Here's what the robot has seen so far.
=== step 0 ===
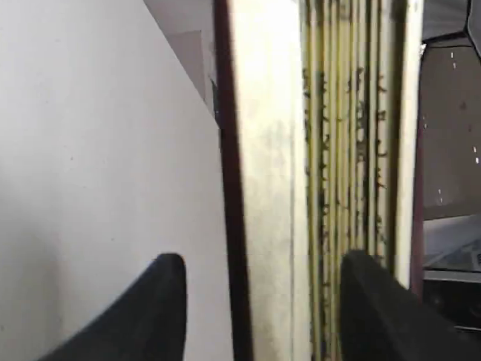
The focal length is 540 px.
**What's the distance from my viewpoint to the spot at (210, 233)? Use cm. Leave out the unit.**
65.7

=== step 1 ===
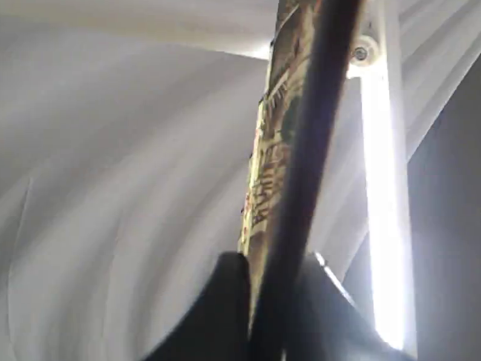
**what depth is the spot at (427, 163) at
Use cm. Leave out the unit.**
334.2

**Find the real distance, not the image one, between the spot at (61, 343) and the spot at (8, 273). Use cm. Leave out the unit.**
25.8

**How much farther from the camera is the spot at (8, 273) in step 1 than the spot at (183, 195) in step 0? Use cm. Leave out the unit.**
81.5

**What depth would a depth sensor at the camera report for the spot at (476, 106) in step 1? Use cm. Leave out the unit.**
287.6

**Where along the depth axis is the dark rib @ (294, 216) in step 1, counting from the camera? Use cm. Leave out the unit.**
9.4

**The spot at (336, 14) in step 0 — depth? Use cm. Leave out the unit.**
12.7

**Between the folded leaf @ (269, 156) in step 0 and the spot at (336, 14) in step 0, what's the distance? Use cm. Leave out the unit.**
4.2

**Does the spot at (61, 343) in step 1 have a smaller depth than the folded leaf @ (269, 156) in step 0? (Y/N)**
N

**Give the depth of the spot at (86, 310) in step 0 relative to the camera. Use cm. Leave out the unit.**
29.8

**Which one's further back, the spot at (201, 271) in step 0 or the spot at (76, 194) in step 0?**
spot at (201, 271) in step 0

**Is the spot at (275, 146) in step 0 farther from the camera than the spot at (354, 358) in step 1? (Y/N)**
Y

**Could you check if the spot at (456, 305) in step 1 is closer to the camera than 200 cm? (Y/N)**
N

